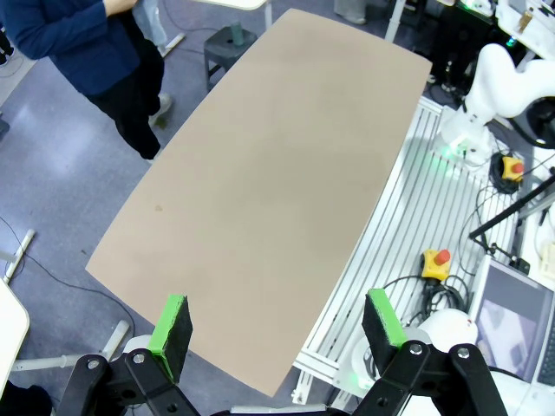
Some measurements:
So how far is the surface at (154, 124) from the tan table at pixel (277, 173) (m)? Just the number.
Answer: 1.502
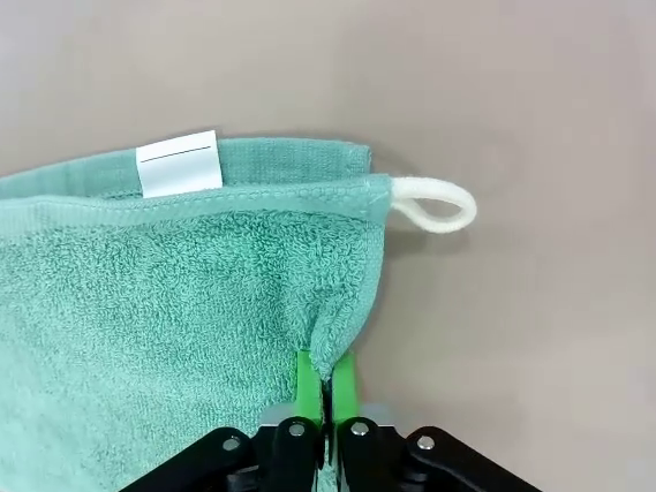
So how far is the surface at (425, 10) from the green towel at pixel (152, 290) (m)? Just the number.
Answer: 0.140
